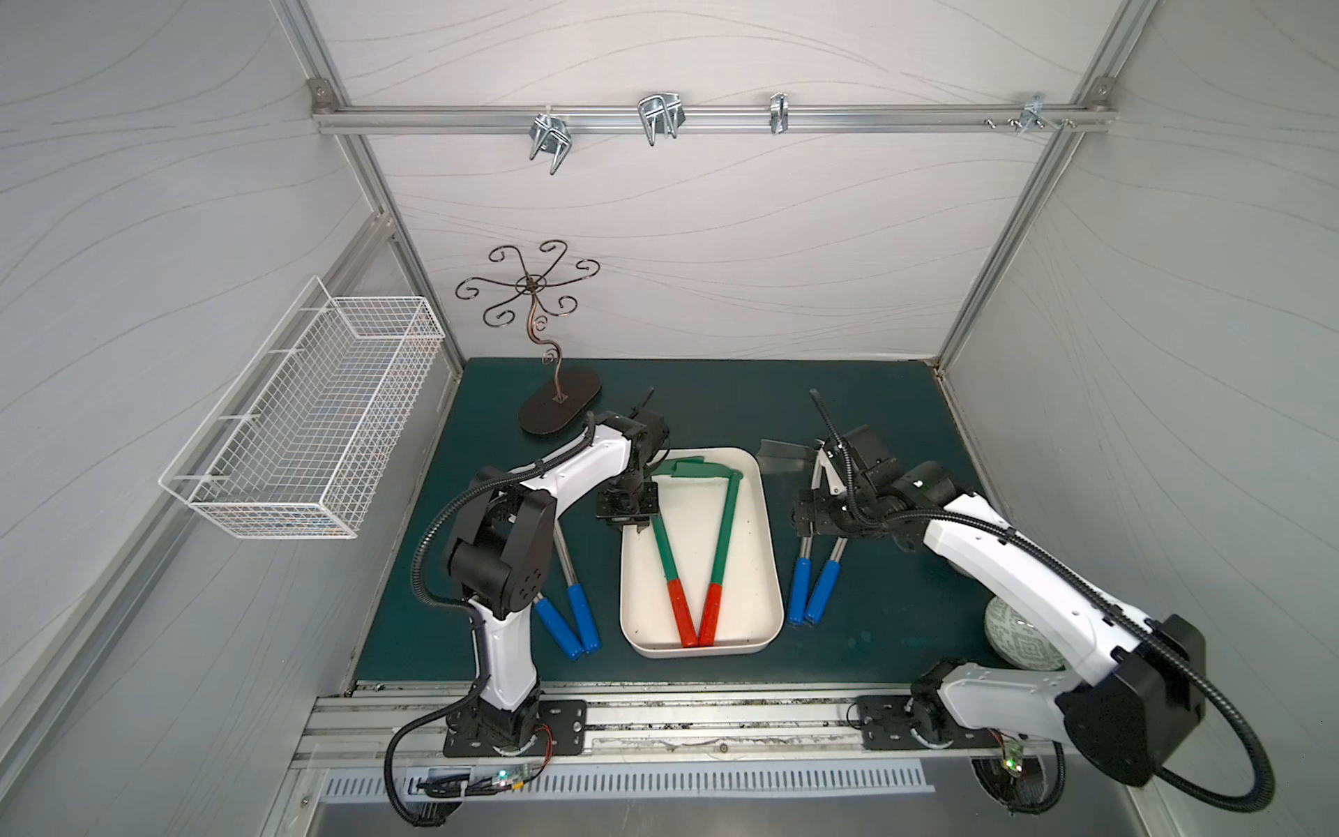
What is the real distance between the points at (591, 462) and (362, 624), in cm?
54.9
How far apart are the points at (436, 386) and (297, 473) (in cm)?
57.2
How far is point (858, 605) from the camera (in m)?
0.88
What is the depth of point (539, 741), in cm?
73.5
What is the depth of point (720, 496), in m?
1.00
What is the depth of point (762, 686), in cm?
81.2
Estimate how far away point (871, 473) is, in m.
0.61
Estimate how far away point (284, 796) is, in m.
0.71
